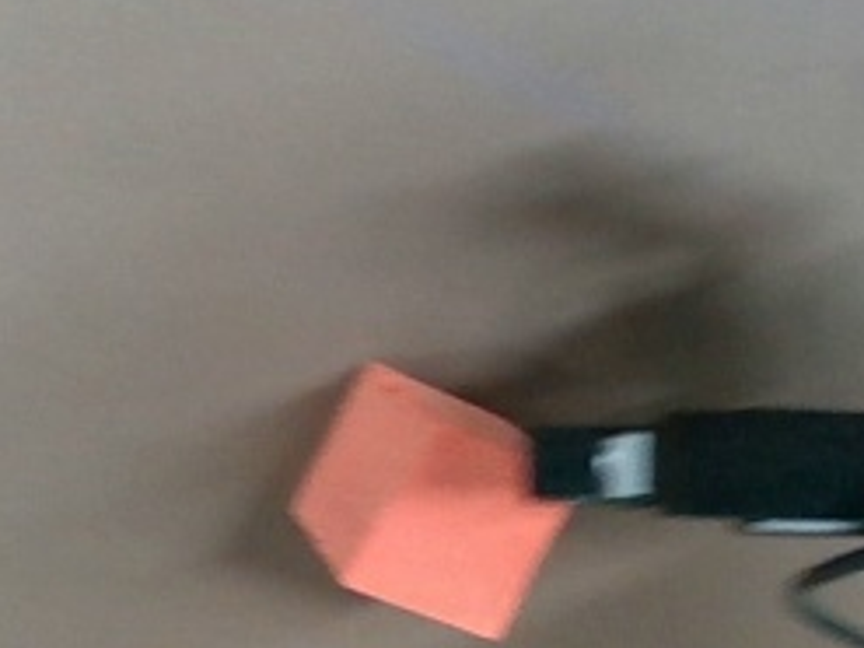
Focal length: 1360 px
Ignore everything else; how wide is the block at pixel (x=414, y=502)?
8.2 cm
